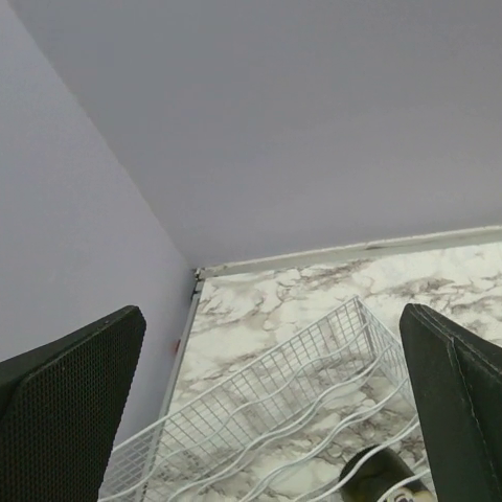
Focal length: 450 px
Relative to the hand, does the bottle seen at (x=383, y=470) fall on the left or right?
Right, no doubt.
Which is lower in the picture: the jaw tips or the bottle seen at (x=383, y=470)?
The bottle seen at (x=383, y=470) is lower in the picture.
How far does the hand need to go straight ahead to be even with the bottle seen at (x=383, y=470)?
54 mm ahead.
